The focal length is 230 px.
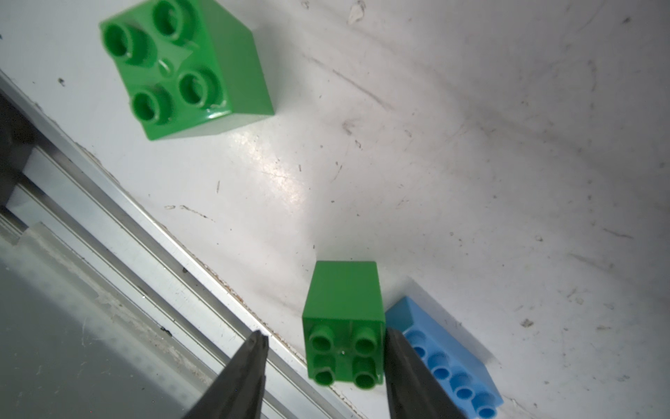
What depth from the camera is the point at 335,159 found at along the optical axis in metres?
0.108

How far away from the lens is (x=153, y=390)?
175mm

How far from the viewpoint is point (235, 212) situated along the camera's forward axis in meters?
0.122

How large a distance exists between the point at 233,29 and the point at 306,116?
0.038 m

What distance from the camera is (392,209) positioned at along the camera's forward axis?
4.40 inches

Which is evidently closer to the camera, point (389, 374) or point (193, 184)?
point (389, 374)

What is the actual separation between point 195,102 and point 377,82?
6.8 cm

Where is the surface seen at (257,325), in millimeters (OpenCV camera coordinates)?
(-42, 67, 145)

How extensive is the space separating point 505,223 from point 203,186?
147 mm

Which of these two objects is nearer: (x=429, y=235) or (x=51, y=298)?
(x=429, y=235)

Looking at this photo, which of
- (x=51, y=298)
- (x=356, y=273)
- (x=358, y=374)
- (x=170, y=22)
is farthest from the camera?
(x=51, y=298)

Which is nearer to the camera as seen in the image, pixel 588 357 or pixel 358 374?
pixel 358 374

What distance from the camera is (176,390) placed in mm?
172

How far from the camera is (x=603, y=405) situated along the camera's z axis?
0.434 feet

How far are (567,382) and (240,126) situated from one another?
214mm

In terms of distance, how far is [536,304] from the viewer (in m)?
0.118

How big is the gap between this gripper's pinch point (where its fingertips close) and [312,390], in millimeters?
90

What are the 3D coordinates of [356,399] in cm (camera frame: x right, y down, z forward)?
(2.0, 11.6, 15.3)

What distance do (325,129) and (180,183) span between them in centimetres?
7.9

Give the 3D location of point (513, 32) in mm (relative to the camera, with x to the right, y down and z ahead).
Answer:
(69, -61, 86)

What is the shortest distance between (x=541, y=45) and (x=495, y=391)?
0.144 metres

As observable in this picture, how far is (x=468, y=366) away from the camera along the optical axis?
0.115m

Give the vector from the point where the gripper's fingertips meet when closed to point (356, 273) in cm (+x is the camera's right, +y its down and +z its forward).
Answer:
(1.4, -2.2, 1.7)

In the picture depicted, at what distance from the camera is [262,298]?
0.137 meters

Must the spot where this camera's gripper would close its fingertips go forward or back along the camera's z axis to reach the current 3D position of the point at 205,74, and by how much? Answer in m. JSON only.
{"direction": "back", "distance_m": 0.028}

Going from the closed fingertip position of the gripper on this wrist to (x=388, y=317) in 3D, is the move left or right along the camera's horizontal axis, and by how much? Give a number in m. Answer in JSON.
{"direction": "right", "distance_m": 0.033}

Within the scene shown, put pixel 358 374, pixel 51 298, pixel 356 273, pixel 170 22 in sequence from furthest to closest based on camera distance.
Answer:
pixel 51 298
pixel 356 273
pixel 358 374
pixel 170 22
